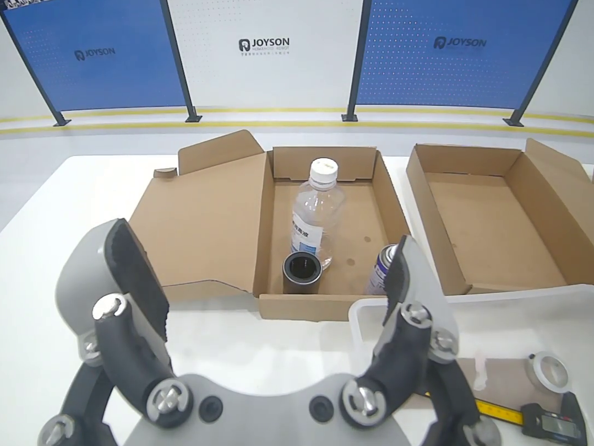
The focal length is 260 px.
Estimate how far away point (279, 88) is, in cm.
228.4
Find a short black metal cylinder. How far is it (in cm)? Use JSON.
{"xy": [301, 272], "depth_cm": 35.4}
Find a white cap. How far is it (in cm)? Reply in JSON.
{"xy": [323, 171], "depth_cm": 28.6}
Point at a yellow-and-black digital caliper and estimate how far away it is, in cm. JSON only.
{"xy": [536, 418], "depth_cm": 25.1}
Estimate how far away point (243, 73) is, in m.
2.216
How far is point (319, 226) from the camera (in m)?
0.322
